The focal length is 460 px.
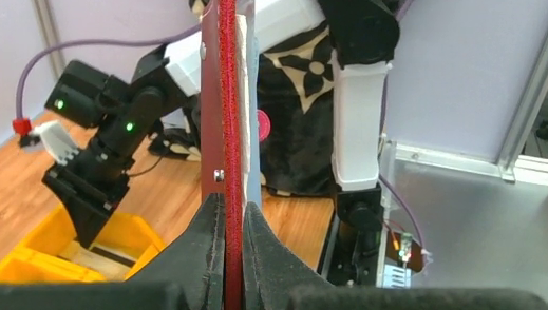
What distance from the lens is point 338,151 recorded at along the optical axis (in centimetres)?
60.6

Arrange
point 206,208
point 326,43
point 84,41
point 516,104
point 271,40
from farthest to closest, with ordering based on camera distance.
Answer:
point 84,41, point 516,104, point 326,43, point 271,40, point 206,208

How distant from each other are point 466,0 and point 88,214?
0.685 metres

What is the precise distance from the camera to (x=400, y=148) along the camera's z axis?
96.9 cm

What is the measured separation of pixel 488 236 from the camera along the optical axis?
30.83 inches

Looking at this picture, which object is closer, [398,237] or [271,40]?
[271,40]

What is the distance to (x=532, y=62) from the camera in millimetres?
811

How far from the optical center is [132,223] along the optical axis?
675mm

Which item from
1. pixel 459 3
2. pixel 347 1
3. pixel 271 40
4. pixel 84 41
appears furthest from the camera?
pixel 84 41

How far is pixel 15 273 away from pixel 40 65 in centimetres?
61.7

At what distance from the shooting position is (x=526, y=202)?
85.1cm

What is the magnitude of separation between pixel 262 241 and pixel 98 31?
1.037 meters

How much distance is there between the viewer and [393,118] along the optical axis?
94.4 centimetres

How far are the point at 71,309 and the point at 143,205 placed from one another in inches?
31.89

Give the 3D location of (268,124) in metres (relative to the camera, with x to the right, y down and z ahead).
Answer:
(-0.010, -0.048, 0.737)

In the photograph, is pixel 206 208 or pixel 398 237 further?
pixel 398 237

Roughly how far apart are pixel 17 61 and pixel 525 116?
1.039 meters

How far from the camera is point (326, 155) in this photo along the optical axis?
2.595ft

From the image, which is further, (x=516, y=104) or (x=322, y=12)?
(x=516, y=104)

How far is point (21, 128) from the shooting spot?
56.5 cm

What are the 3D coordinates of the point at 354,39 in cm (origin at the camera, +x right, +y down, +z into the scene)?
(8.4, -12.2, 48.9)

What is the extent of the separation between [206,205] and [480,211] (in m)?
0.801

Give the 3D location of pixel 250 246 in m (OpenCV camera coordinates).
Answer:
(-0.005, 0.020, 0.100)
